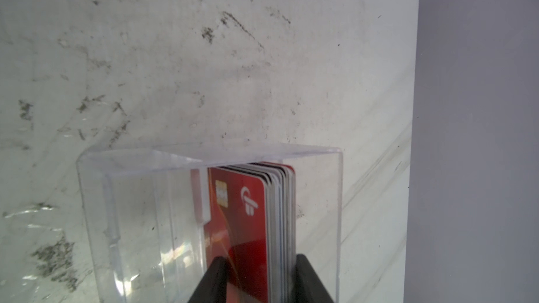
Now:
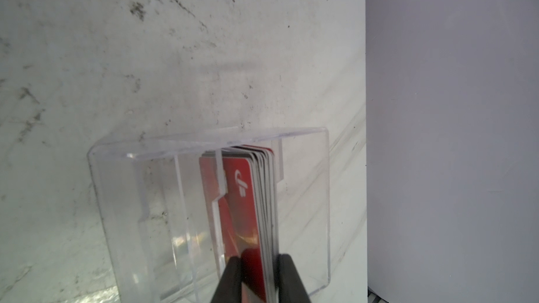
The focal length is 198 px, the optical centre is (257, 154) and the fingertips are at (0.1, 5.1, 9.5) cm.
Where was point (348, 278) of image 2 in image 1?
out of view
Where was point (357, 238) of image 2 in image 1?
[394, 265]
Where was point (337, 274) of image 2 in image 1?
[369, 301]
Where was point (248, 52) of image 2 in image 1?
[299, 70]
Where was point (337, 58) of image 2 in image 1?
[385, 75]
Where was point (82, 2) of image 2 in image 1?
[166, 29]
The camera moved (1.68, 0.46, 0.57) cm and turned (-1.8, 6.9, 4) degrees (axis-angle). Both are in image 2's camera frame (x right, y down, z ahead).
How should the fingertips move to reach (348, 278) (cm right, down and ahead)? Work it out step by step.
In image 1: out of view, so can't triangulate
Depth by eye ~ 29.1 cm
Right of the camera ~ 13.4 cm
Down from the camera ~ 17.1 cm
From the fingertips = (right, down, depth) - fingertips = (13.4, 17.1, 29.1) - (0.1, 5.1, 9.5) = (13.3, 12.0, 19.6) cm
If I closed now, would that point be between the fingertips? no
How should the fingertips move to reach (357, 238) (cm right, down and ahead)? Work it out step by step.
In image 1: (394, 265)
Lens distortion: small
Corrected for the turn = (394, 265) rotated by (1.8, -6.9, -4) degrees = (366, 241)
Disparity in x = 366 - 357 = 9 px, too small to triangulate
Depth by eye ~ 29.5 cm
Right of the camera ~ 14.9 cm
Down from the camera ~ 11.7 cm
From the fingertips = (right, down, depth) - fingertips = (14.9, 11.7, 29.5) - (0.1, 5.1, 9.5) = (14.8, 6.6, 20.0) cm
If I closed now, would that point be between the fingertips? no
